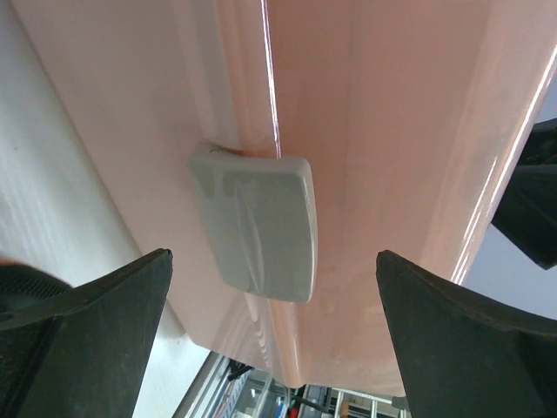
1. Please report the distance between the fingertips and the latch at <258, 222>. Roughly is fine.
Around 18 mm
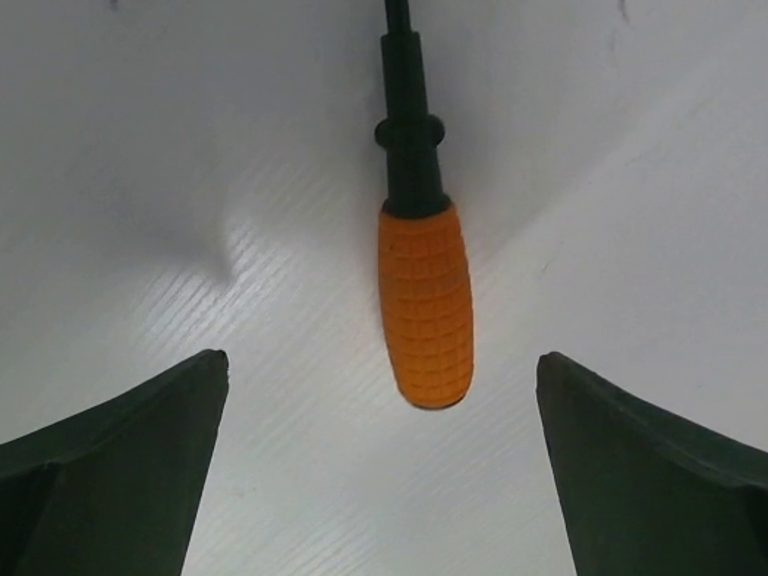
2. Please report the distance between the fingertips and the screwdriver at <425, 299>. Roughly is fine.
Around 22 mm
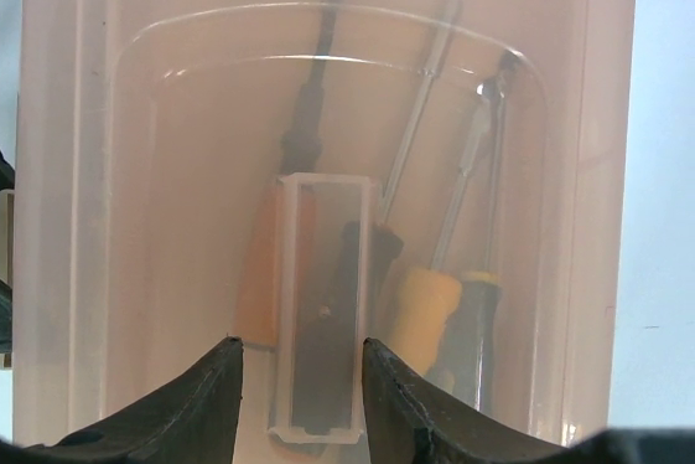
3. Please report the distance between the fingertips and the yellow-handled screwdriver at <423, 315>. Roughly is fine.
Around 65 mm
